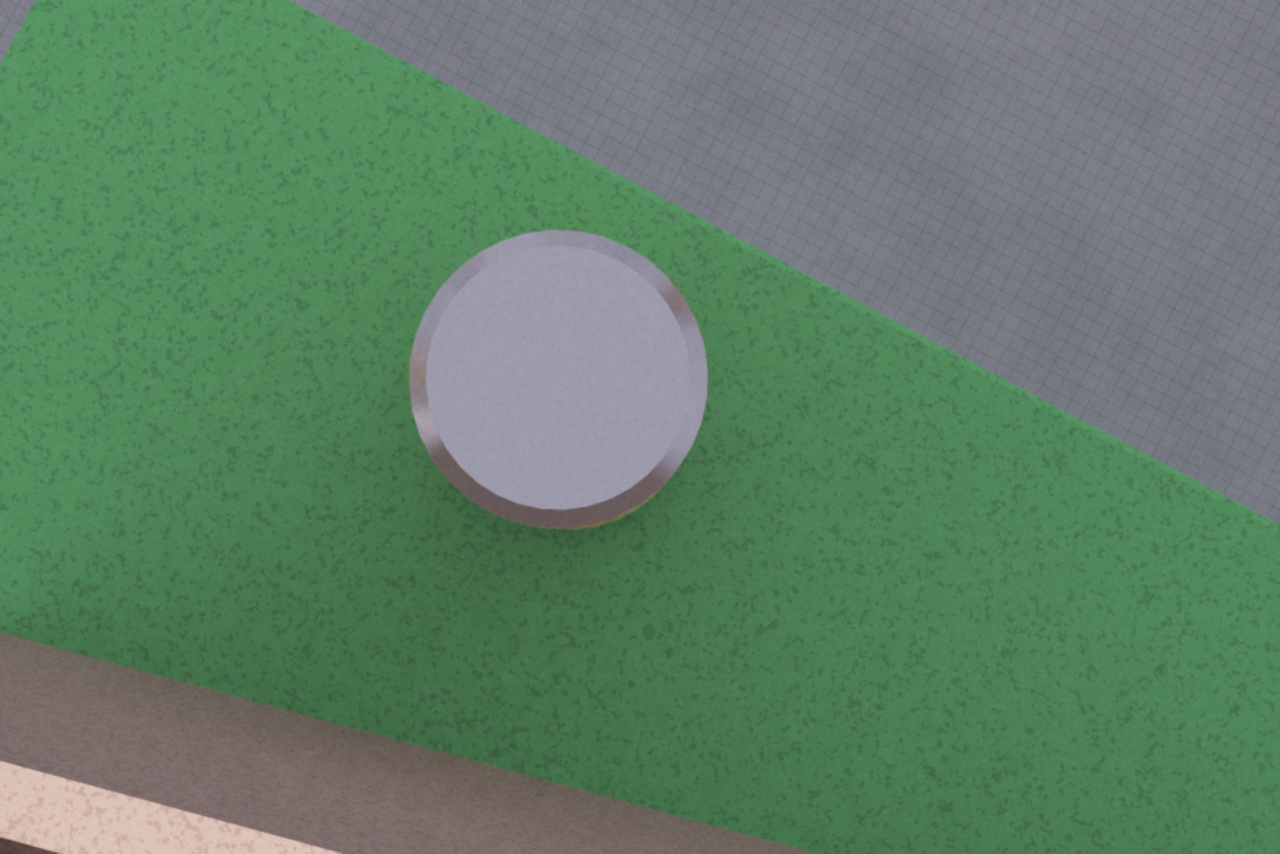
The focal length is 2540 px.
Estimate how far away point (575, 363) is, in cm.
55.6
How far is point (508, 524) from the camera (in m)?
0.677
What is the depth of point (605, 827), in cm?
60.3
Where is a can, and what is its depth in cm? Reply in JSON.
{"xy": [558, 379], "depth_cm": 55.6}
